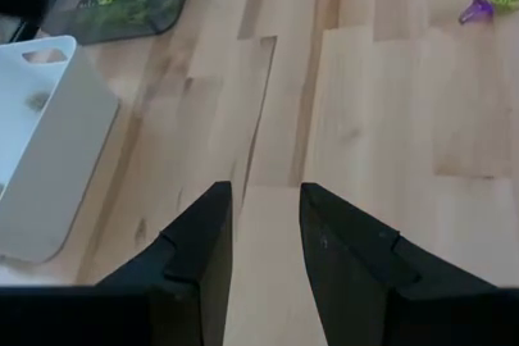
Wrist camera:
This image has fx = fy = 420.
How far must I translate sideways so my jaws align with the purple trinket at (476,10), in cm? right: 18.3
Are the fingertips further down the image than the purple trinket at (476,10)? yes
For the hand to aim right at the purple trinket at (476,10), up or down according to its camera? up
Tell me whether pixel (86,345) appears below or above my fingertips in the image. below
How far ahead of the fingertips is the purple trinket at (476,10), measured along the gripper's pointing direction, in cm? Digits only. 24.1
